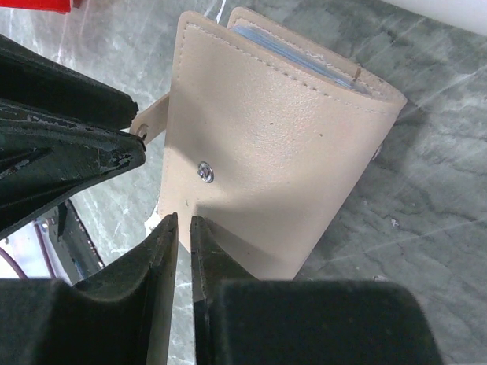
**For alignment with the card holder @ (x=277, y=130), is a rightward move of the end effector required?**
yes

**I want to know how far the card holder is from the camera.**
Roughly 10.6 centimetres.

